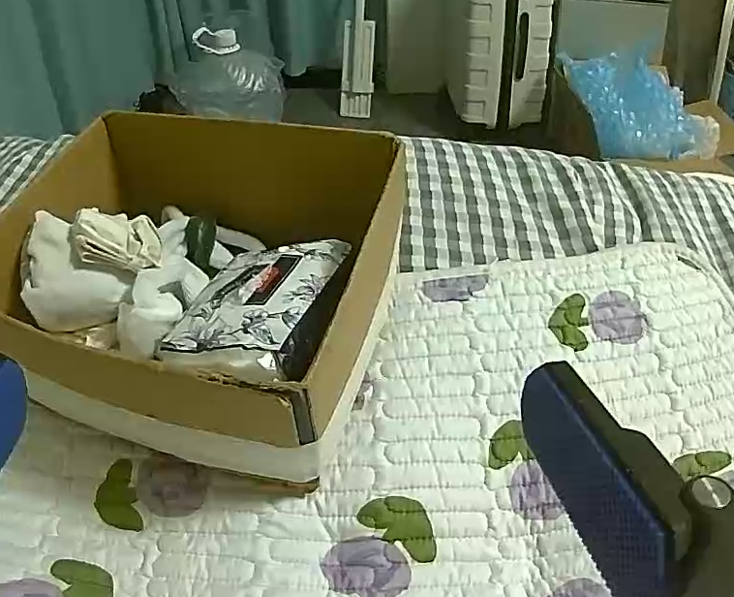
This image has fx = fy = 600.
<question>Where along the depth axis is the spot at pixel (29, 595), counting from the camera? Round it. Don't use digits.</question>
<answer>Twenty-six centimetres.</answer>
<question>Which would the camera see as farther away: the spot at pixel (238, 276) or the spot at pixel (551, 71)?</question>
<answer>The spot at pixel (551, 71).</answer>
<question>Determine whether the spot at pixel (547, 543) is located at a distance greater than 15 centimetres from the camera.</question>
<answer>Yes.</answer>
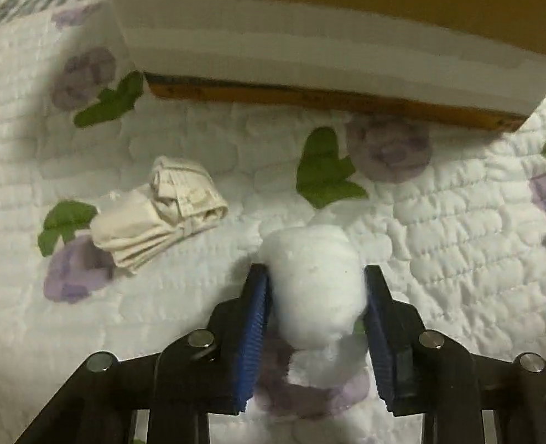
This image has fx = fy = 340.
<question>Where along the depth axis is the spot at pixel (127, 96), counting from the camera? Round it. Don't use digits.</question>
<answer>Eighteen centimetres.</answer>
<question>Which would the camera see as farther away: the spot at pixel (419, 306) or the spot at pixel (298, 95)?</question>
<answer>The spot at pixel (298, 95).</answer>
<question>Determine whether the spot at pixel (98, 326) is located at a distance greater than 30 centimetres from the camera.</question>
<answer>No.</answer>
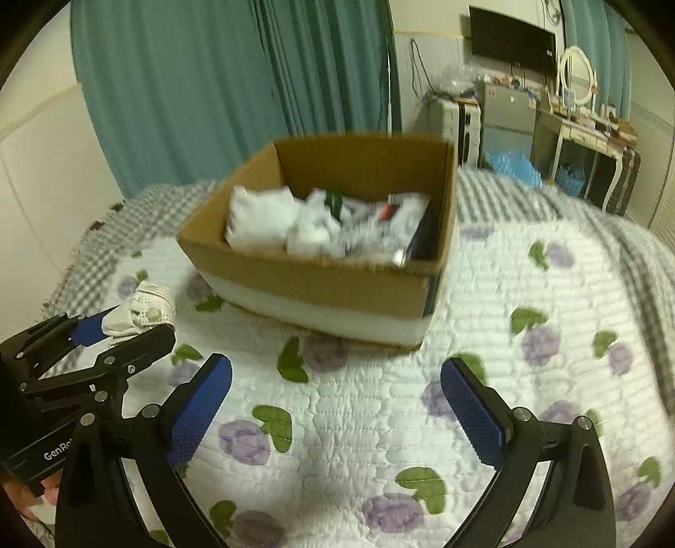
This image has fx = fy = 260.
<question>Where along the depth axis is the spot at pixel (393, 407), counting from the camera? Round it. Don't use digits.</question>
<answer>Nineteen centimetres.</answer>
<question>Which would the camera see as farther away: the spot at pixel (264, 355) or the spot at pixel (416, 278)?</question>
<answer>The spot at pixel (264, 355).</answer>
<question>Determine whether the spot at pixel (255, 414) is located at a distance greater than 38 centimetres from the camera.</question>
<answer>No.</answer>
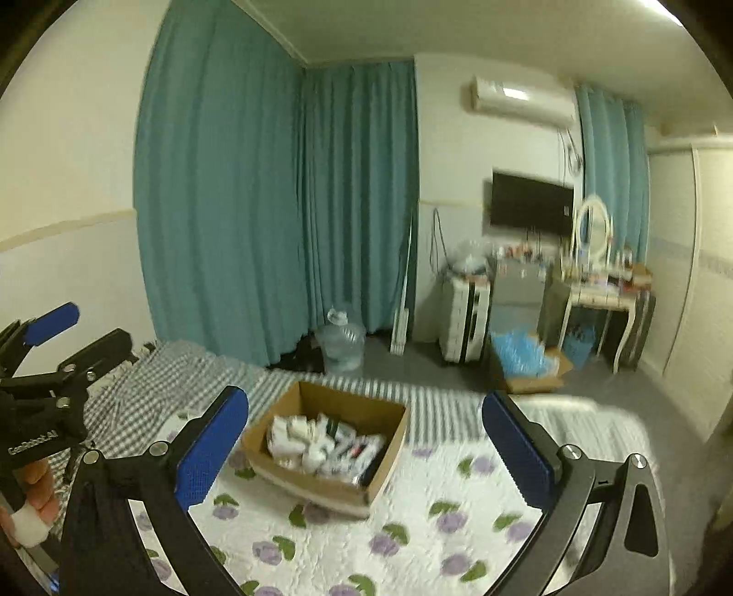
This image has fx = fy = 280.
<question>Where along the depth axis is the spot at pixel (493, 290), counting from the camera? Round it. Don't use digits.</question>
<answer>One hundred seventy-four centimetres.</answer>
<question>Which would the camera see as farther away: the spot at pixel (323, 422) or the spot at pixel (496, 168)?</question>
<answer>The spot at pixel (496, 168).</answer>
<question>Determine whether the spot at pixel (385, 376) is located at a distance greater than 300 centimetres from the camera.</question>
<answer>No.</answer>
